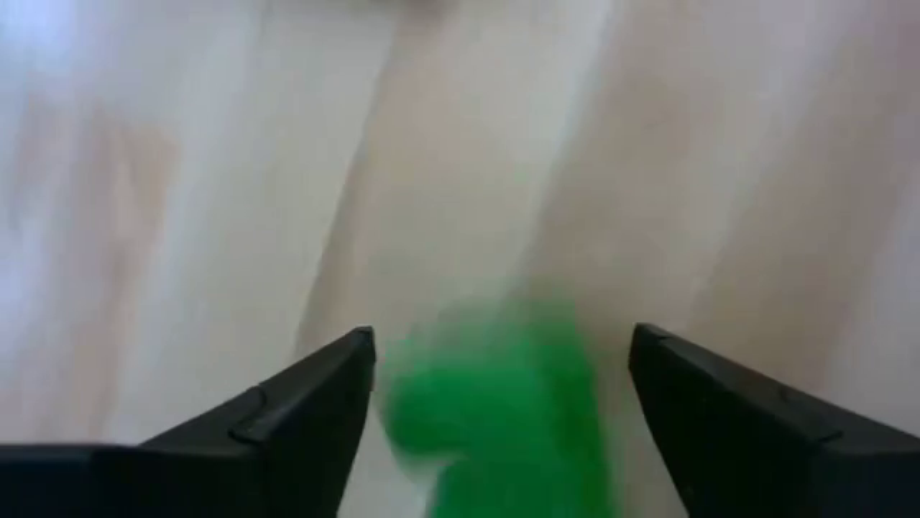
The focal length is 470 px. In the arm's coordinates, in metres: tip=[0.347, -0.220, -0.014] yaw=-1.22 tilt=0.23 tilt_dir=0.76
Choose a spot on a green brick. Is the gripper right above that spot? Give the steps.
Green brick: at (495, 410)
Going straight down, the gripper lands at: (506, 345)
Offset right in the image ≈ -0.002 m
Offset up in the image ≈ -0.014 m
Image right, in the arm's axes = (cos(yaw), sin(yaw)) = (cos(-1.22), sin(-1.22)) = (0.344, -0.939)
Image up, in the arm's axes = (-sin(yaw), cos(yaw)) = (0.939, 0.344)
Move = offset right * image right + offset up * image up = -0.002 * (0.344, -0.939) + (-0.014) * (0.939, 0.344) = (-0.014, -0.003) m
New position = tip + move = (0.347, -0.220) + (-0.014, -0.003) = (0.333, -0.223) m
Length of the move = sqrt((-0.014)^2 + (-0.003)^2) = 0.014 m
Lined up (within 0.02 m)? 0.014 < 0.02, so yes
